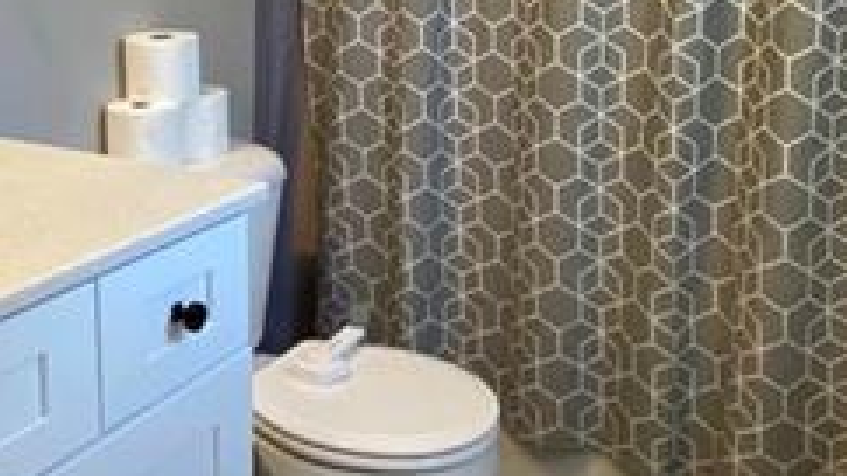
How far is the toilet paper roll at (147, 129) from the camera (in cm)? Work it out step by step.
Opposite edges: (101, 130), (183, 131)
Actual span ≈ 13.3 cm
Span in the image = √((183 - 101)² + (131 - 130)²) = 82 px
Focal length ≈ 1090 px
Depth = focal length × actual span / span in the image = 1090 × 13.3 / 82 = 176.8 cm
